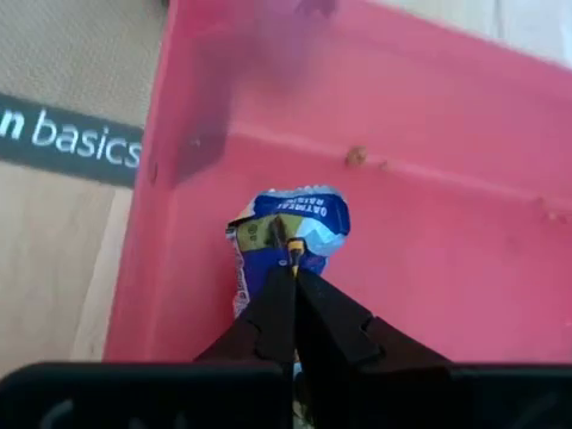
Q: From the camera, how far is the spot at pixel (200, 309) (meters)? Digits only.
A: 0.132
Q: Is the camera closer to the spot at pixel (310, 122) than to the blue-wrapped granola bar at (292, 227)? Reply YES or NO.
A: NO
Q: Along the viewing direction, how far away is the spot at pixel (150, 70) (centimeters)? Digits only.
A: 15.0
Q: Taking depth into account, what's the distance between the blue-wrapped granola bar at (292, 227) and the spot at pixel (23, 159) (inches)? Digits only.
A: 3.8
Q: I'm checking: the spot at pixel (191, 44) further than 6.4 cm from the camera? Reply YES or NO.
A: YES
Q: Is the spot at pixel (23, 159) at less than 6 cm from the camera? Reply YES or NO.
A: NO
